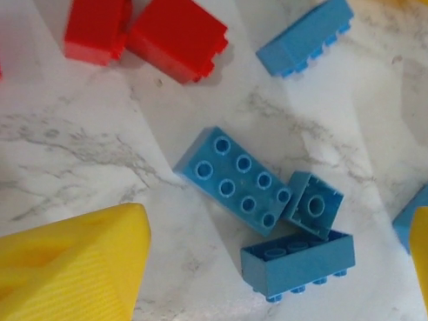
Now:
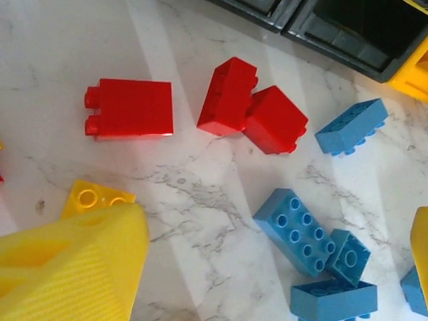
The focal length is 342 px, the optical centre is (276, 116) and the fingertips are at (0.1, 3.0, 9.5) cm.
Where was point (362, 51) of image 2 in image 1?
out of view
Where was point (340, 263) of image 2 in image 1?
[300, 213]
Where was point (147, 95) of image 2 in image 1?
out of view
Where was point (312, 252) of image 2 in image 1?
[256, 206]
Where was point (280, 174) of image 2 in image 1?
[209, 109]
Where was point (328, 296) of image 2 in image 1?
[285, 257]
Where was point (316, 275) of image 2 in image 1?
[267, 233]
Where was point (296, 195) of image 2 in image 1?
[225, 134]
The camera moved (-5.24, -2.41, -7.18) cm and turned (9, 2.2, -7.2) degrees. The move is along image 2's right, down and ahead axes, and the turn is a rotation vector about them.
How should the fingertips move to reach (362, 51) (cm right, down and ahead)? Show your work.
In image 1: out of view, so can't triangulate
Estimated depth ~ 29.3 cm
Right of the camera = (x - centre x) * depth / focal length = (362 - 276) * 29.3 / 342 = 7.4 cm
Down from the camera = (y - centre y) * depth / focal length = (51 - 116) * 29.3 / 342 = -5.6 cm
Offset = (right, down, depth) - fingertips = (7.4, -5.6, 29.3) - (0.1, 3.0, 9.5) = (7.3, -8.6, 19.8) cm
If I closed now, would that point be between the fingertips? no
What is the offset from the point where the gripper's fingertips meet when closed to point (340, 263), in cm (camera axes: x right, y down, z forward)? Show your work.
In image 1: (300, 213)
Lens distortion: small
Corrected for the turn = (300, 213) rotated by (-9, -2.2, 7.2) degrees = (271, 276)
Shift in x = 271 - 340 = -69 px
Pixels from centre = 271 - 276 = -5 px
Depth = (focal length * move right - pixels from centre * move ahead) / shift = (342 * (-5.24) - (-5) * (-7.18)) / (-69) = (-1792.08 - 35.9) / (-69) = -1827.98 / (-69) = 26.5 cm
Right of the camera = (x - centre x) * depth / focal length = (340 - 276) * 26.5 / 342 = 5.0 cm
Down from the camera = (y - centre y) * depth / focal length = (263 - 116) * 26.5 / 342 = 11.4 cm
Offset = (right, down, depth) - fingertips = (5.0, 11.4, 26.5) - (0.1, 3.0, 9.5) = (4.9, 8.4, 17.0) cm
If I closed now, would that point be between the fingertips? no
